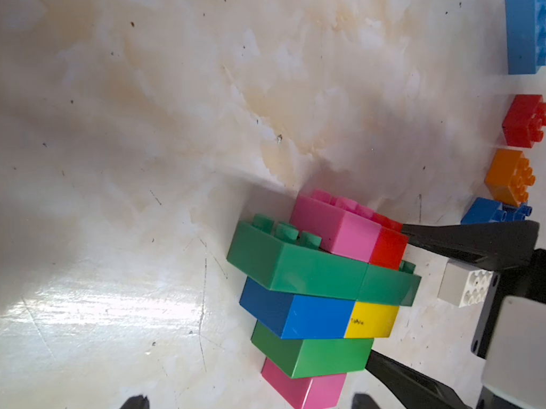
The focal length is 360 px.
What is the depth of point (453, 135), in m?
0.265
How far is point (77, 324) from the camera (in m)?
0.131
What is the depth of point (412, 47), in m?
0.210
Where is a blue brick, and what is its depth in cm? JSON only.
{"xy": [530, 1], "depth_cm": 25.5}
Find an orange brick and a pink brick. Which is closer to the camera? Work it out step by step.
Orange brick: at (509, 179), depth ≈ 30.8 cm
Pink brick: at (310, 394), depth ≈ 18.0 cm
Depths: 18.0 < 30.8
Closer to the camera: pink brick
